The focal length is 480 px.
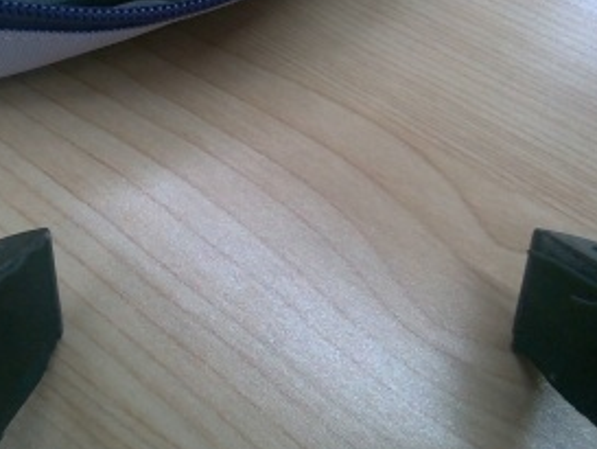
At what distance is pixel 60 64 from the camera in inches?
4.80

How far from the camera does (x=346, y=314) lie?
0.100 m

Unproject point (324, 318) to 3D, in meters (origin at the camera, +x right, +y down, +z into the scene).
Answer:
(0.005, 0.019, 0.099)

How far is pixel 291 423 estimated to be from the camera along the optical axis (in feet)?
0.293

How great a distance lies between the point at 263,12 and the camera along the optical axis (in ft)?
0.450

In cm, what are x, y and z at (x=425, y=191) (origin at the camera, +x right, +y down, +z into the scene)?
(2.9, -0.8, 11.5)

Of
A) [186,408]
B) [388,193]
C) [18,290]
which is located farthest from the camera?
[388,193]

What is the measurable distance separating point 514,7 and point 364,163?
7.4 cm

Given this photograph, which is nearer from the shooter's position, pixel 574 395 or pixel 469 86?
pixel 574 395

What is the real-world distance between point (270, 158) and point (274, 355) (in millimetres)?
46

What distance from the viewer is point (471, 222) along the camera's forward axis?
0.368 feet

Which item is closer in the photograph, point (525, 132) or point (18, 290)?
point (18, 290)

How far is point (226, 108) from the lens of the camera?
12.0cm

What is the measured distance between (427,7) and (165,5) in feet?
0.269

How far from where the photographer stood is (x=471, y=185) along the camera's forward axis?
11.7cm

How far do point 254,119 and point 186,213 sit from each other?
31mm

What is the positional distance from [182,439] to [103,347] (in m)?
0.024

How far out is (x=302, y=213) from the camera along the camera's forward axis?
0.109 metres

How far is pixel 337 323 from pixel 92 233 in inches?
2.23

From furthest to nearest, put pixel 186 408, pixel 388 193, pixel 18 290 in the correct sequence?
1. pixel 388 193
2. pixel 186 408
3. pixel 18 290

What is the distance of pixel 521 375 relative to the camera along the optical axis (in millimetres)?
98

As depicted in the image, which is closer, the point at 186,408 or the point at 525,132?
the point at 186,408

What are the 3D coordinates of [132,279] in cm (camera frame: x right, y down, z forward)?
(-3.5, 1.2, 9.8)
